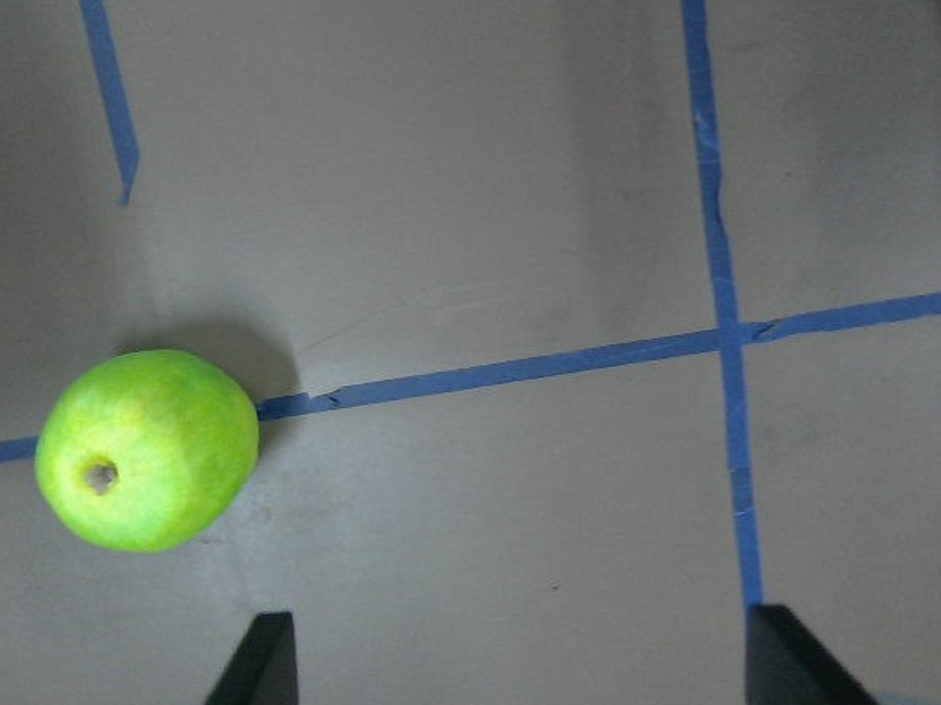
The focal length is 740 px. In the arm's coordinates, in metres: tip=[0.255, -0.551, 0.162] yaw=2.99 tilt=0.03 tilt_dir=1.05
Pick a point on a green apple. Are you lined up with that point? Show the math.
Green apple: pixel (147, 447)
Where the gripper would land: (492, 431)
Gap right in the picture ≈ -0.127 m
Gap up in the picture ≈ 0.012 m (measured in the arm's xy plane; from this camera angle, the point appears below the landing spot)
Picture right, in the arm's axes = (cos(yaw), sin(yaw)) = (cos(2.99), sin(2.99)) = (-0.989, 0.151)
Picture up, in the arm's axes = (-sin(yaw), cos(yaw)) = (-0.151, -0.989)
Move = gap right × picture right + gap up × picture up = -0.127 × (-0.989, 0.151) + 0.012 × (-0.151, -0.989) = (0.124, -0.031) m
Target = tip + move = (0.255, -0.551) + (0.124, -0.031) = (0.379, -0.582) m
Length of the move = √(0.124² + (-0.031)²) = 0.128 m
Lined up (within 0.02 m)? 0.128 ≥ 0.02, so no
